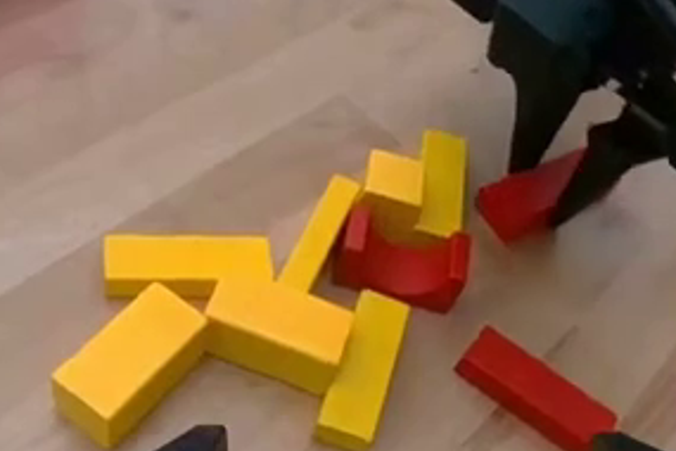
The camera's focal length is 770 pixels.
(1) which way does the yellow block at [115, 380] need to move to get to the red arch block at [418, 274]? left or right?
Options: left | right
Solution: right
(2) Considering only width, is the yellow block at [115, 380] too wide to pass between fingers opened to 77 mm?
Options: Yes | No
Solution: No
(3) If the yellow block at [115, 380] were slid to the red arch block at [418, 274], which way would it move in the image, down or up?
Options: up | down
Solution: up
